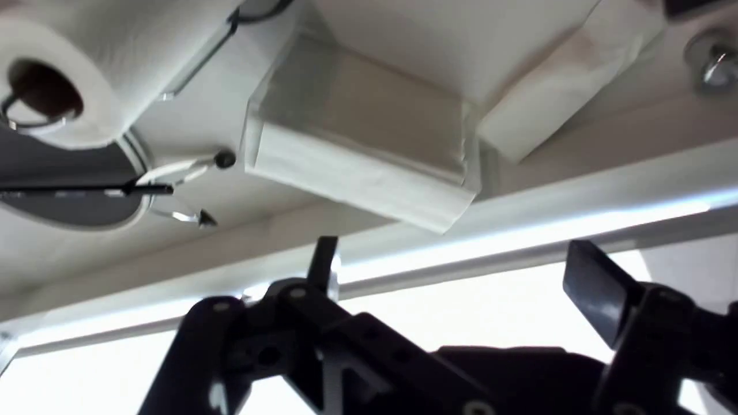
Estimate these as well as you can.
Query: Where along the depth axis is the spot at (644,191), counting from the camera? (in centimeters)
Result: 53.6 centimeters
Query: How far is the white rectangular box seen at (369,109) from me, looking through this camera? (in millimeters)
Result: 482 millimeters
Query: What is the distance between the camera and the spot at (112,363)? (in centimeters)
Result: 100.4 centimeters
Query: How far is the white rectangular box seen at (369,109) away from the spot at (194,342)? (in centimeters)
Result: 41.5 centimeters
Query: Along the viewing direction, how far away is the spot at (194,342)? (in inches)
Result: 3.7 inches
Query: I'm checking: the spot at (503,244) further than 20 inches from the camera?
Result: yep
